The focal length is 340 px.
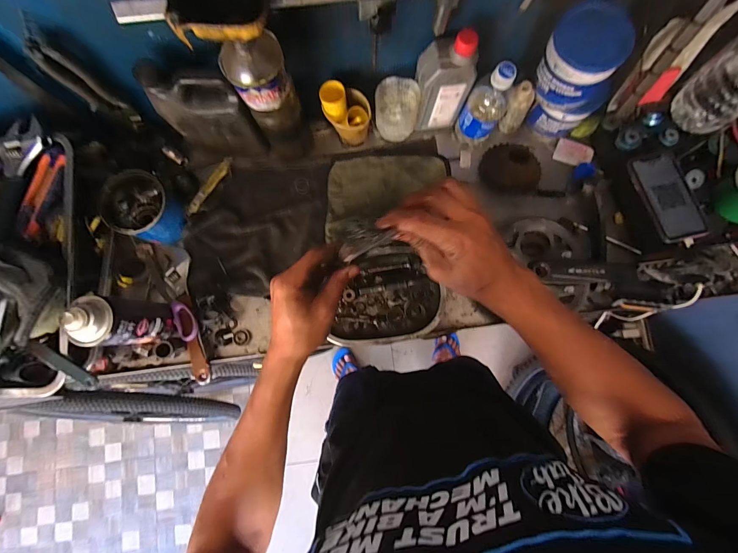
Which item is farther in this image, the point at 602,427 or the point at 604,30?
the point at 604,30

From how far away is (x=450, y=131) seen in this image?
63.2 cm

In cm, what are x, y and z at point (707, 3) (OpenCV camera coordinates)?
(41.0, -33.2, 41.1)

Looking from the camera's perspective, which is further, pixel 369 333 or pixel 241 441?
pixel 369 333

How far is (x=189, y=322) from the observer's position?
0.56m

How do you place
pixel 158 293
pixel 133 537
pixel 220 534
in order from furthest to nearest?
pixel 133 537 → pixel 158 293 → pixel 220 534

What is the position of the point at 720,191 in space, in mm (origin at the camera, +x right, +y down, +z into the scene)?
(564, -138, 543)

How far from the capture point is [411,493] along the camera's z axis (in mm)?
266

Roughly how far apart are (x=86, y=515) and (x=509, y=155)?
6.363 ft

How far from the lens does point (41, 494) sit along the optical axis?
135.2cm

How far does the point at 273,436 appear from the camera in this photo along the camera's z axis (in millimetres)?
363

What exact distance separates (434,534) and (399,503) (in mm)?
42

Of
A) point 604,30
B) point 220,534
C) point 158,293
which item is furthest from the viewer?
point 158,293

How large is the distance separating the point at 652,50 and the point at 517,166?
22.4 centimetres

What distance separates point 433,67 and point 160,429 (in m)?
1.59

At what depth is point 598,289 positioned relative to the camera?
1.849 feet

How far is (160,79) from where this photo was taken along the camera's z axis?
452 mm

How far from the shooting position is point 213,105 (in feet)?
1.58

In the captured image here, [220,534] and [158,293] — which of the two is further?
[158,293]

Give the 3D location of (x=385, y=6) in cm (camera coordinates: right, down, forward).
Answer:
(1.9, -31.2, 39.0)

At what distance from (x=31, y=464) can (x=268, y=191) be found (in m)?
1.68

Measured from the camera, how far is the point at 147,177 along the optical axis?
21.12 inches

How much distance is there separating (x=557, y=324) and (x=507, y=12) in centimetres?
43.6
